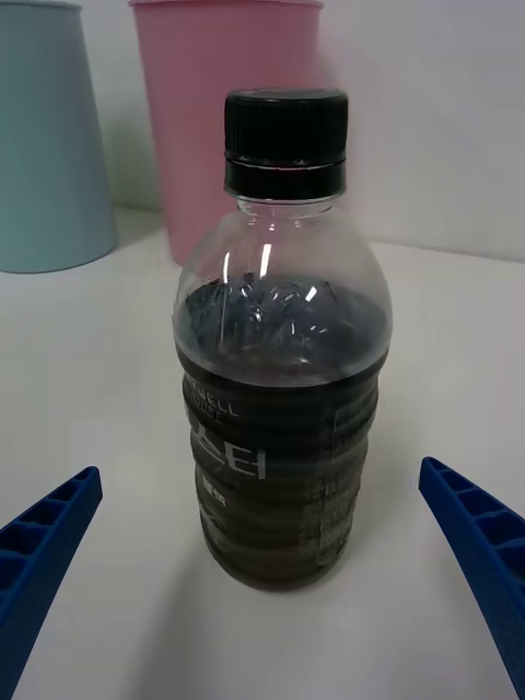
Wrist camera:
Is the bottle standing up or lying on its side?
Standing upright
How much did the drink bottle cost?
I can't tell its price from the photo.
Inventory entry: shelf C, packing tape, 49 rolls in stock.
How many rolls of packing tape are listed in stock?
The entry lists 49 rolls of packing tape.
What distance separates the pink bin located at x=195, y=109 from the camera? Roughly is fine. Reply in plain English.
The camera depth at the pink bin located at x=195, y=109 is 35 cm.
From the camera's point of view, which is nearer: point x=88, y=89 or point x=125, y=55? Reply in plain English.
Between point x=88, y=89 and point x=125, y=55, the one closer to the camera is point x=88, y=89.
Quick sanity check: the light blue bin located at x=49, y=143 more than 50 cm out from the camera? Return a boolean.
false
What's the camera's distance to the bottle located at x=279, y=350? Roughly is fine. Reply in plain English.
Relative to the camera, the bottle located at x=279, y=350 sits at a depth of 11 cm.
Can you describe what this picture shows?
A clear plastic bottle of dark liquid with a black cap stands on a white surface between two blue gripper fingers, with a pink container and a light blue one behind it.
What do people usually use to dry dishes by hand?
A dish towel
